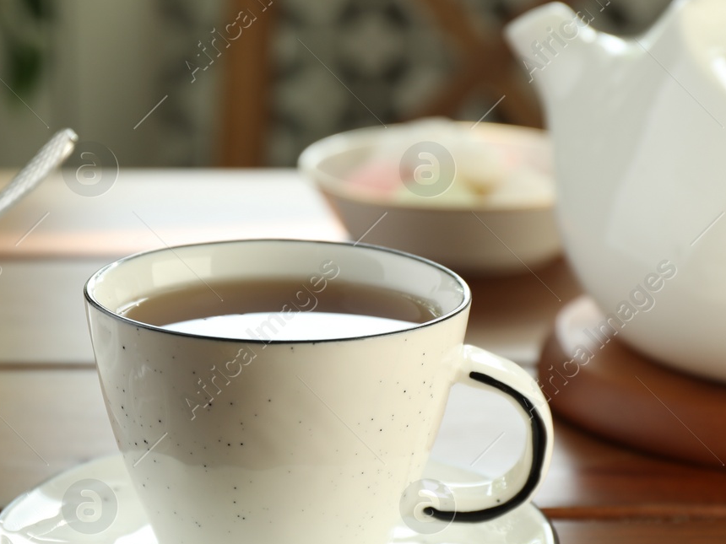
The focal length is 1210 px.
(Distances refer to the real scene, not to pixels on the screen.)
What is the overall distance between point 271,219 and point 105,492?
1.60 feet

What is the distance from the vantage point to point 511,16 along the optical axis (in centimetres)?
202

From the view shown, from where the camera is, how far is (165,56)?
2.17 m

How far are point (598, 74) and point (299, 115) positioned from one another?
5.14 feet

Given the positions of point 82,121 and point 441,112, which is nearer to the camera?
point 441,112

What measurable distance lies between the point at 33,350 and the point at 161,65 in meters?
1.59

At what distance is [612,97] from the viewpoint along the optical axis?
1.93 ft

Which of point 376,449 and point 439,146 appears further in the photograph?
point 439,146

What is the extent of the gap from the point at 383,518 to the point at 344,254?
0.33 feet

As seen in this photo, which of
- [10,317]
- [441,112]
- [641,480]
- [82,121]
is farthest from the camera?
[82,121]

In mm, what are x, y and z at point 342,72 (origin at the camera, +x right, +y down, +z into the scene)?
(-37, -347, 2129)

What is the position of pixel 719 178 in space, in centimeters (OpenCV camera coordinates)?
(15, -4, 54)

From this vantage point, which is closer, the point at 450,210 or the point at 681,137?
the point at 681,137

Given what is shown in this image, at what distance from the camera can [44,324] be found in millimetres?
697

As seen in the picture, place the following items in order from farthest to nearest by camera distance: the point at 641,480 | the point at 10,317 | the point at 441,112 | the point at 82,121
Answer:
the point at 82,121 > the point at 441,112 > the point at 10,317 > the point at 641,480

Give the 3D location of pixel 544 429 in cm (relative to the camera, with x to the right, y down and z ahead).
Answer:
(6, 5, 41)

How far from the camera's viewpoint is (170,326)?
0.40 m

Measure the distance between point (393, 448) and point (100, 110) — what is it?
6.09ft

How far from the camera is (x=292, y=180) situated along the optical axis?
1.06 meters

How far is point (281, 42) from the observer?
2.11 metres

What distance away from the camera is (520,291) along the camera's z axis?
784 mm

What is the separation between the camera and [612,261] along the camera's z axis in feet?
1.90

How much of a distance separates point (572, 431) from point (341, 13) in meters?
1.61
